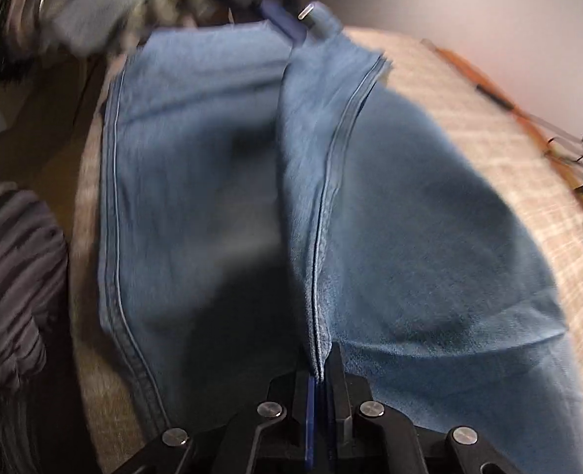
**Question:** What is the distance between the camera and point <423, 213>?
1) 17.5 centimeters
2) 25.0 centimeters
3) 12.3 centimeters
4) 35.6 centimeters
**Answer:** 1

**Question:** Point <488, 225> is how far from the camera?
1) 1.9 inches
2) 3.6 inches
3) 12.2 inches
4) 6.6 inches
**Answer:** 4

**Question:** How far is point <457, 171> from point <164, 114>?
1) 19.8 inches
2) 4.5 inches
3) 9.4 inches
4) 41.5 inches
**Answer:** 3

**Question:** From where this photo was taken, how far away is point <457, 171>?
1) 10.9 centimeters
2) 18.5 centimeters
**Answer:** 2

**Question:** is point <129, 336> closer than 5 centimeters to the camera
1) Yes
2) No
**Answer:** 2

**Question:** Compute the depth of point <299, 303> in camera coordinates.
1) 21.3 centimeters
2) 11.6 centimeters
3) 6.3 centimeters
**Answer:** 2

